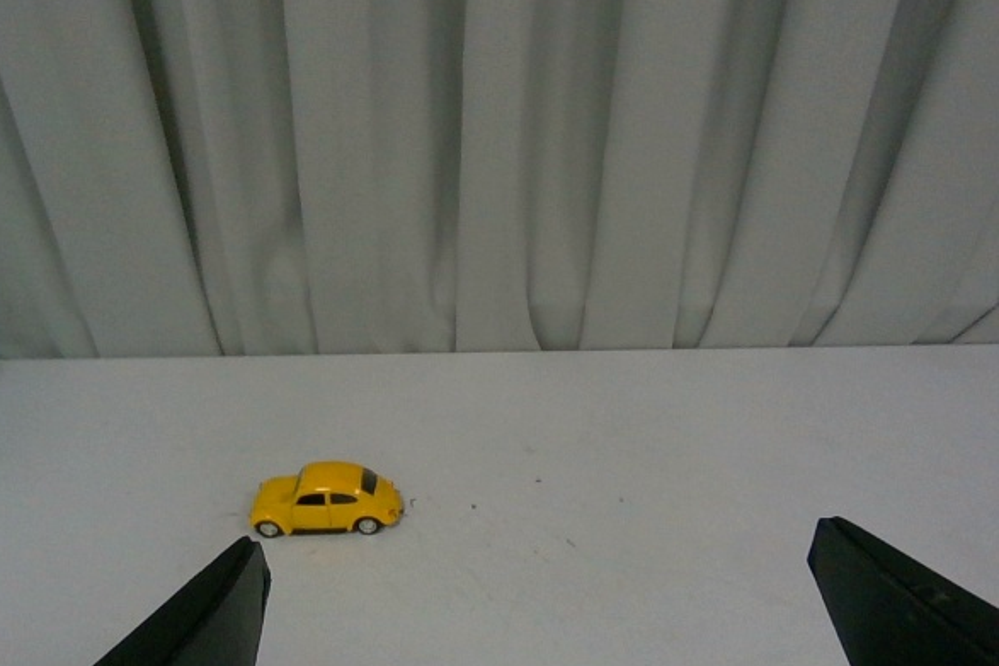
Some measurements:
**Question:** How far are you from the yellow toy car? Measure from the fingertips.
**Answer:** 352 mm

